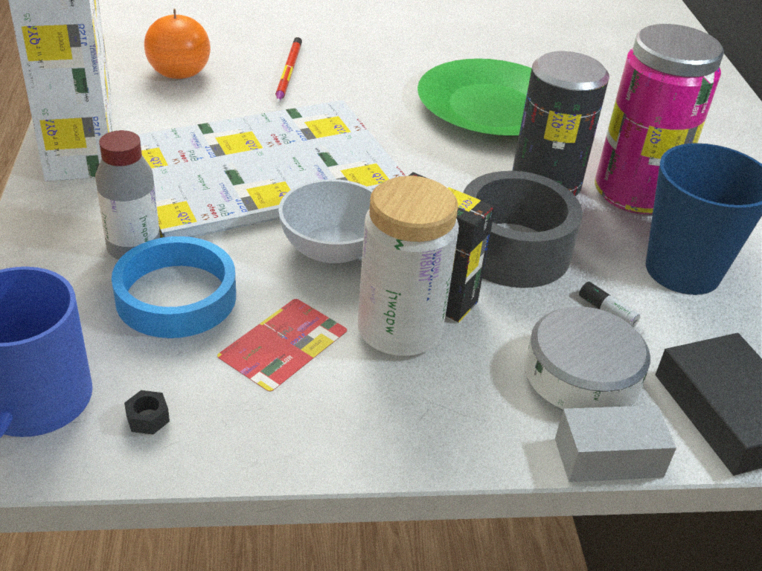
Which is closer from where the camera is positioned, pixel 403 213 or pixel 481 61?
pixel 403 213

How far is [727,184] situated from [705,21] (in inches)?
19.20

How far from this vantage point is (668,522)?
1.275 m

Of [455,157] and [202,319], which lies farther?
[455,157]

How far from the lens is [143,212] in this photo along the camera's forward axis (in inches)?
28.32

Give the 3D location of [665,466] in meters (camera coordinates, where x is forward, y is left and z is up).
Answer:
(0.605, -0.186, -0.118)

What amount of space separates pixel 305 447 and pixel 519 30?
0.695 meters

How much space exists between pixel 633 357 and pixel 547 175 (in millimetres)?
232

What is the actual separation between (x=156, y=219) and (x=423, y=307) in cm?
23.9

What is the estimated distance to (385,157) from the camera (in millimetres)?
865

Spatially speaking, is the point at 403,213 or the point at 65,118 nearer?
the point at 403,213

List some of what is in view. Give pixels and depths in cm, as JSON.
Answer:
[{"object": "plate", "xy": [478, 94], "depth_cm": 98.6}, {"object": "card", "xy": [282, 344], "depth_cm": 68.2}]

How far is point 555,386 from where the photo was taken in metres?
0.639

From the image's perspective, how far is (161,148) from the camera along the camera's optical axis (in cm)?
85.1

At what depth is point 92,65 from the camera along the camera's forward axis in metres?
0.759

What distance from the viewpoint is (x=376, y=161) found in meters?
0.858

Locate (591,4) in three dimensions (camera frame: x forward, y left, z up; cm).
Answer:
(119.9, -27.3, 36.5)

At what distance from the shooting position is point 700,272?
0.740 metres
